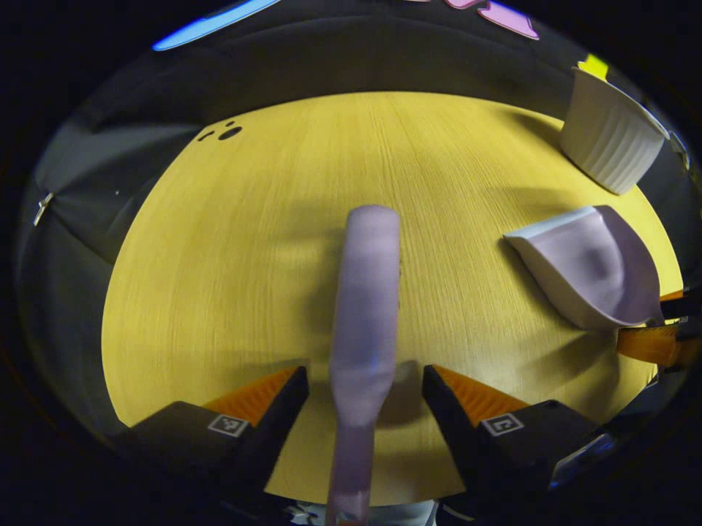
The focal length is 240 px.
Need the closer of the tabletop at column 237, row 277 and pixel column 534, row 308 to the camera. Pixel column 534, row 308.
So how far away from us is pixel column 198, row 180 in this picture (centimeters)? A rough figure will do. 31 cm.
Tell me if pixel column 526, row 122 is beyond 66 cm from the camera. No.
